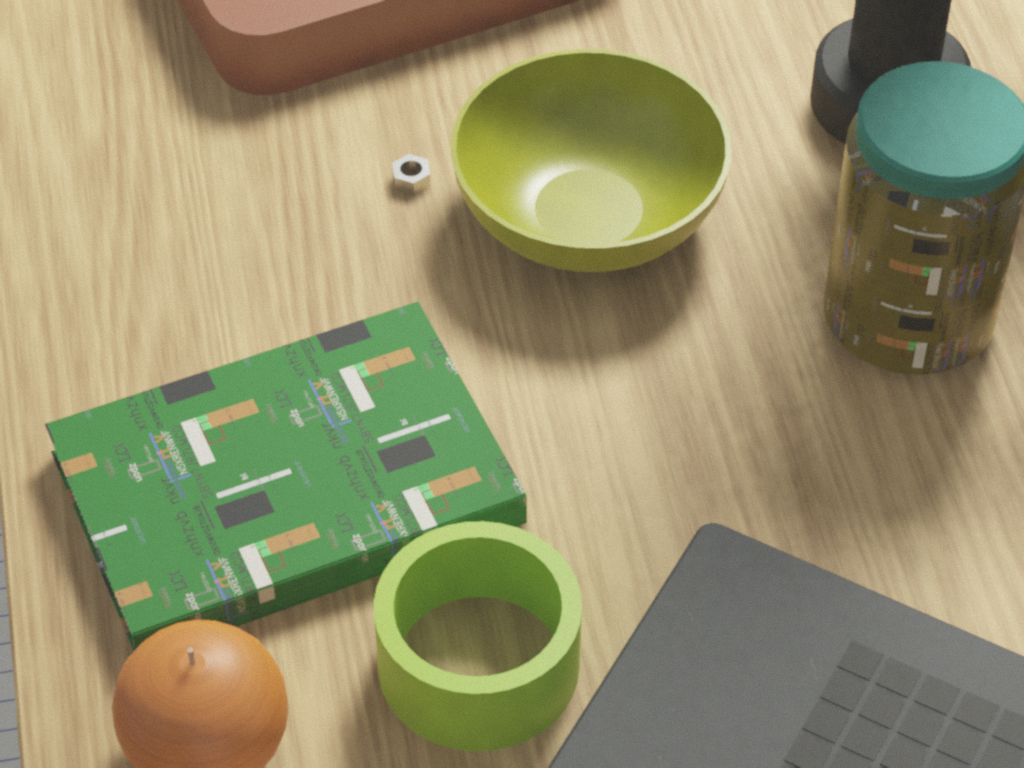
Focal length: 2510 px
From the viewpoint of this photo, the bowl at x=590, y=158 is 4 ft away.
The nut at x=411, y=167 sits 4 ft from the camera.
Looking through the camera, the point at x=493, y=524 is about 4 ft away.
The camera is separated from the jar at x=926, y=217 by 4 ft.
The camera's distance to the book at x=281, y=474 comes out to 4 ft.
